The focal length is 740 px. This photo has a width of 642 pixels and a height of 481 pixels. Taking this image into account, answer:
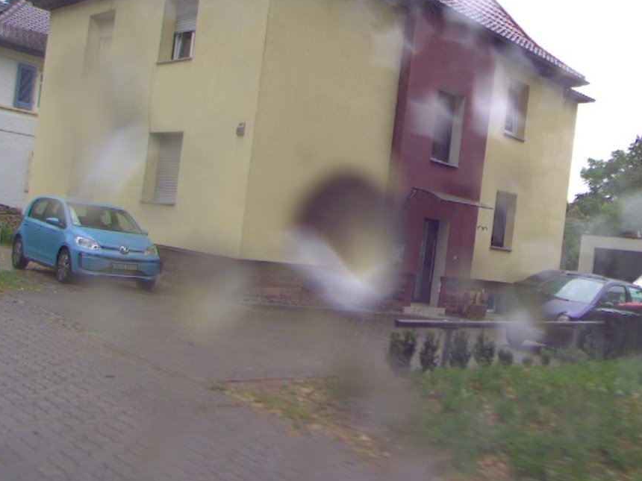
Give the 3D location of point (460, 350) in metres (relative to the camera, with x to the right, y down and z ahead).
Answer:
(1.68, 1.27, 8.70)

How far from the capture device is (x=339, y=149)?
51.1 ft

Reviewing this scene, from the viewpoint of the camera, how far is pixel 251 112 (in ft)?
47.0

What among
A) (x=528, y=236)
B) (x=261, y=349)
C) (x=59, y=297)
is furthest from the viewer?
(x=528, y=236)

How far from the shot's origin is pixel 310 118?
15009 mm

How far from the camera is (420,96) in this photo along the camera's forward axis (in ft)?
54.4

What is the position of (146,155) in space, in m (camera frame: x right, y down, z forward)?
(-3.79, -1.83, 17.26)

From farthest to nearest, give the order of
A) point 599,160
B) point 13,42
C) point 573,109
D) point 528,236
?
point 599,160 → point 13,42 → point 573,109 → point 528,236

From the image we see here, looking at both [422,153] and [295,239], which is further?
[422,153]

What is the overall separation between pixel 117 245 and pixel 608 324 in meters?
8.53

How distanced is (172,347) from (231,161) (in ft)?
22.1

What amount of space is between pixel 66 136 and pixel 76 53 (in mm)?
2112

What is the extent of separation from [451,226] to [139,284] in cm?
733

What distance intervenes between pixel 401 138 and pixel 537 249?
6.70 m

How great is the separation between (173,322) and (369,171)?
6852 mm

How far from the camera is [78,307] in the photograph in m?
10.6

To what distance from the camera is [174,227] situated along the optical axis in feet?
52.8

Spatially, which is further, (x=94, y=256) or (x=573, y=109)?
(x=573, y=109)

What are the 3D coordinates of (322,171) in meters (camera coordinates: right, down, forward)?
(0.07, -1.37, 15.33)

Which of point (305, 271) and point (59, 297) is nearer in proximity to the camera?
point (59, 297)

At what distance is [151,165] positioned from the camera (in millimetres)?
17306

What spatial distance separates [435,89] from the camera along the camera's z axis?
55.3 ft

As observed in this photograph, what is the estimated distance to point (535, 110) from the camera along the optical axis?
20.2 metres
